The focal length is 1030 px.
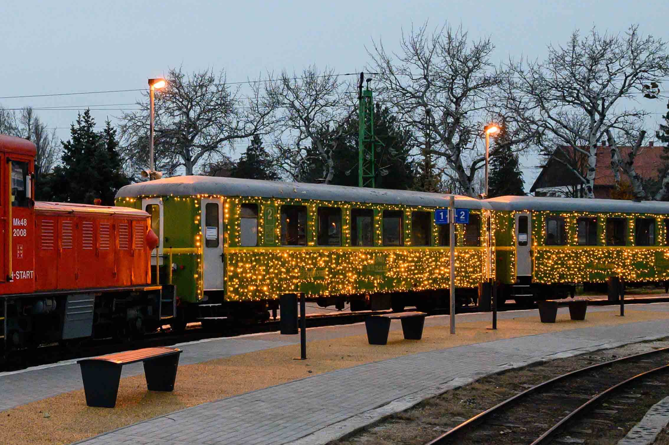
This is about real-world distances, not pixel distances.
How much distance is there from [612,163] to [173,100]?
2323 cm

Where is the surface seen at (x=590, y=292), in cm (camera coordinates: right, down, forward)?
(847, 239, 3590)

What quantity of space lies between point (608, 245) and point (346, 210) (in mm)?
12653

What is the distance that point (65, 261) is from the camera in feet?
53.8

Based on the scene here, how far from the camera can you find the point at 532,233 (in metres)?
32.3

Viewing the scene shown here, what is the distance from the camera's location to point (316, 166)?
56560mm

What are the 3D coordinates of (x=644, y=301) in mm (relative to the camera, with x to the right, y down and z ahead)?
(10722, 2842, 37635)

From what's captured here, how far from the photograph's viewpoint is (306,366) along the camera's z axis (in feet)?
54.0

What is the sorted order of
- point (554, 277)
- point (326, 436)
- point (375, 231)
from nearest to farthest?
point (326, 436) → point (375, 231) → point (554, 277)

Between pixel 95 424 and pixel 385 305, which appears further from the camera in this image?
pixel 385 305

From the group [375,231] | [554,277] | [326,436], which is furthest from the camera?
[554,277]

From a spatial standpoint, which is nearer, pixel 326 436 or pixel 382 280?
pixel 326 436

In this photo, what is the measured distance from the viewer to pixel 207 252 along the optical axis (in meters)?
22.0

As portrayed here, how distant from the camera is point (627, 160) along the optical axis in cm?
5605

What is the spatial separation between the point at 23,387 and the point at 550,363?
9.66 meters

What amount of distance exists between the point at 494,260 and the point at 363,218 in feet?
20.8

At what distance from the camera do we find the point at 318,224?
2493 centimetres

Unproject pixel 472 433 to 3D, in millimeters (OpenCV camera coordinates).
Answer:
(1516, 2361, 11610)

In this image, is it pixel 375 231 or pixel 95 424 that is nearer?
pixel 95 424

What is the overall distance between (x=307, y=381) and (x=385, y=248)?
12844 mm

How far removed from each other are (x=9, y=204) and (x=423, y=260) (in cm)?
1605

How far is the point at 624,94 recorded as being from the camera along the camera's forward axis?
52.7m

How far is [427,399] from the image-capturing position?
13.7 meters
